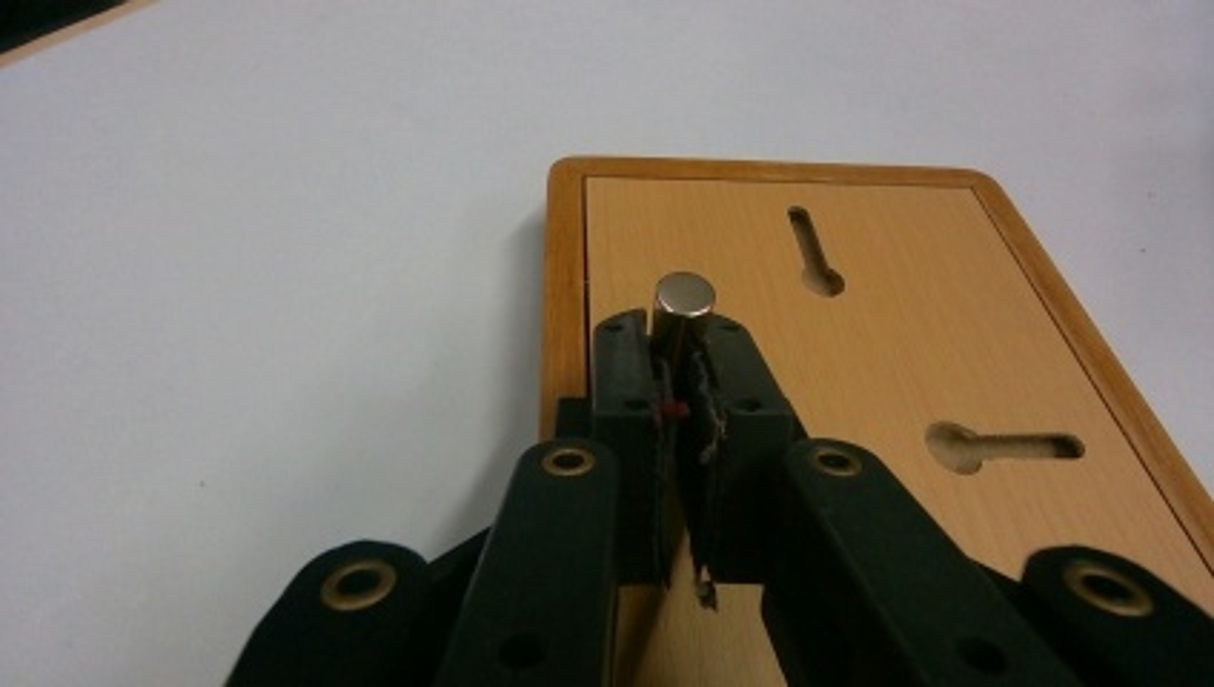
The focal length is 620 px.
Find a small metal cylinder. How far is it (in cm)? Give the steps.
Location: (685, 299)
Endpoints: (674, 373), (688, 273)
Span in the image = sqrt((688 - 674)^2 + (373 - 273)^2) = 101 px
Actual span: about 1.5 cm
Depth = focal length * actual span / span in the image = 620 * 1.5 / 101 = 9.2 cm
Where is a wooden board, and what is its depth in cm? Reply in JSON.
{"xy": [949, 344], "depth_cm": 11.8}
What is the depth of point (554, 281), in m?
0.13
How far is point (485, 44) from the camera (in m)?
0.24
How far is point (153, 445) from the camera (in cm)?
13.1
